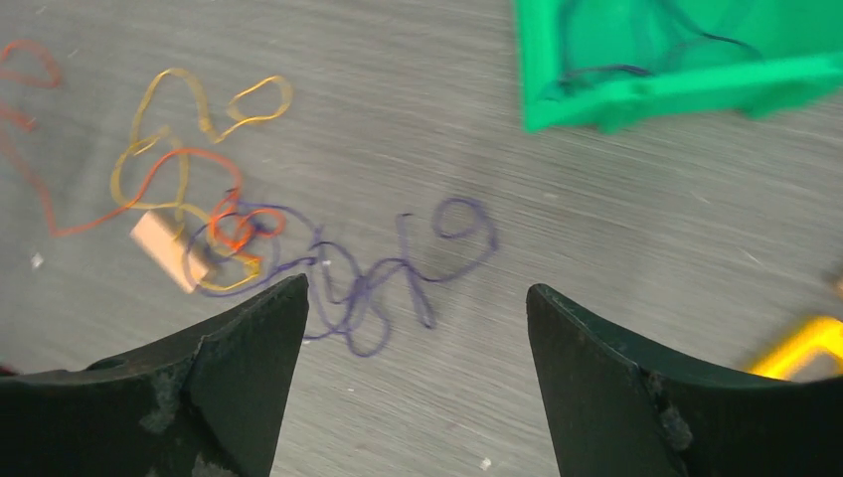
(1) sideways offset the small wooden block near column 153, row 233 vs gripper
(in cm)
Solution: left 21.6 centimeters
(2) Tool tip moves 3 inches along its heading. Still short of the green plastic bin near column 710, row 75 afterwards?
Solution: yes
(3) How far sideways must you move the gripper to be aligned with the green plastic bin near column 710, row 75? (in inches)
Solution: right 5.7 inches
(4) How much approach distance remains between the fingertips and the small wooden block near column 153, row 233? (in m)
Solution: 0.140 meters
